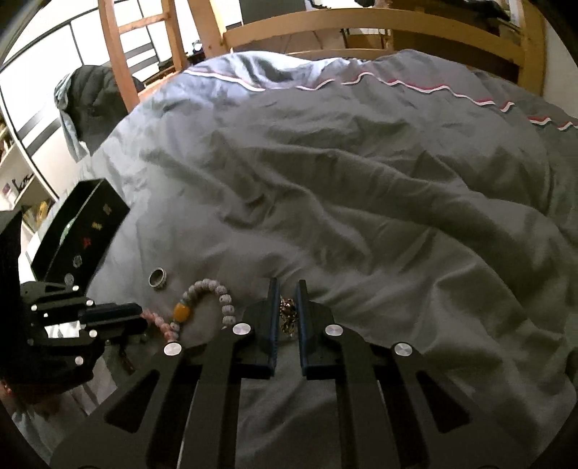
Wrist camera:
distance pixel (322, 300) and pixel (471, 297)
Measure in cm. Answer in JSON.
Answer:
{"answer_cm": 9.7}
distance pixel (256, 242) and pixel (299, 227)
Measure in cm. Answer in JSON.
Answer:
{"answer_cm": 3.6}
distance pixel (169, 310) and pixel (280, 152)
Measure in cm. Answer in JSON.
Answer:
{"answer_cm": 16.6}
Report the depth value at pixel (256, 242). Measure in cm. Answer in JSON.
Answer:
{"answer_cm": 17.5}
So how far away from us is pixel (471, 297) in this picture? Measure in cm. Answer in JSON.
Answer:
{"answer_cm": 9.6}
